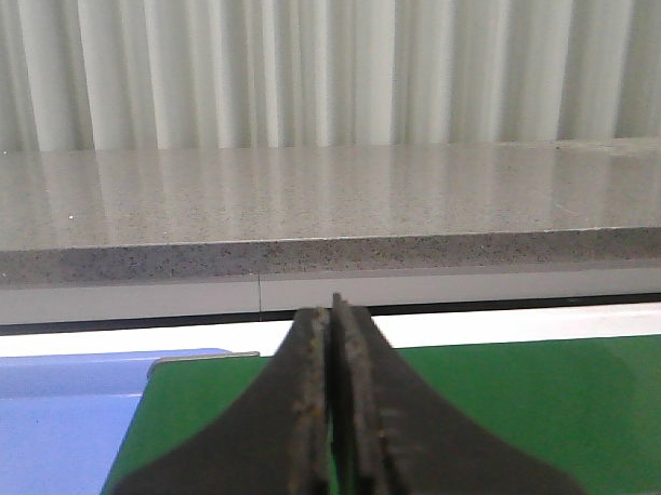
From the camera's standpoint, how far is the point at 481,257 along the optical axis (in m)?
0.584

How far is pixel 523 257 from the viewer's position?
0.587 meters

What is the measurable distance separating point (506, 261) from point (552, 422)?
0.281 meters

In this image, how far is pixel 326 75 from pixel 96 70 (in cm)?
43.5

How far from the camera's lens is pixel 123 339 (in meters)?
0.559

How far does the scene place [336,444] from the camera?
0.353ft

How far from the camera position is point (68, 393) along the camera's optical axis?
461mm

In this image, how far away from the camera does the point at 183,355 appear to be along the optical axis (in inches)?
18.60

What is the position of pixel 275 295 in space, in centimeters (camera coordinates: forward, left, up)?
(58.8, 6.1, -5.3)

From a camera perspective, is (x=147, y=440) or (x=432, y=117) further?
(x=432, y=117)

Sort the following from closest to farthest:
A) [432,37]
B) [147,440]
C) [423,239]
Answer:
[147,440], [423,239], [432,37]

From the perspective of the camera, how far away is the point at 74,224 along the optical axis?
2.031 feet

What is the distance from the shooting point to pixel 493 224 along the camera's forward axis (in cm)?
59.9

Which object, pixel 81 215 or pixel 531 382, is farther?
pixel 81 215

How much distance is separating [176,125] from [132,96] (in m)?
0.102

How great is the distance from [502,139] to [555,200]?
1.389 feet

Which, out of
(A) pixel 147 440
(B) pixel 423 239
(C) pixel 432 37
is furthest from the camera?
(C) pixel 432 37

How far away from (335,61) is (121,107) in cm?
43.1

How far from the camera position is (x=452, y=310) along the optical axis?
23.90 inches

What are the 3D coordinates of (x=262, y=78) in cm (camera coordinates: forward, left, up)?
(101.7, 13.2, 32.7)

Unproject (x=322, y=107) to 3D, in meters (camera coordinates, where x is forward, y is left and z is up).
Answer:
(1.021, 0.015, 0.271)

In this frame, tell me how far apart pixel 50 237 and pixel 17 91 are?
2.020ft

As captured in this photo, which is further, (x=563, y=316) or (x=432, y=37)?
(x=432, y=37)
